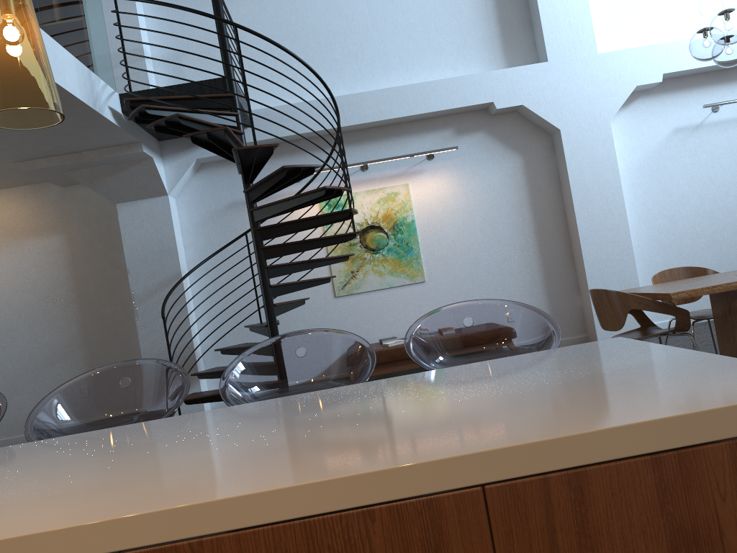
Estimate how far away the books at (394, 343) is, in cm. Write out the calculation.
Edge pixels: (381, 344), (404, 341)
True size: about 25.3 cm
Size in the image = sqrt((404 - 381)^2 + (344 - 341)^2) = 23 px
Focal length: about 640 px
Distance = focal length * true size / size in the image = 640 * 25.3 / 23 = 704.0 cm
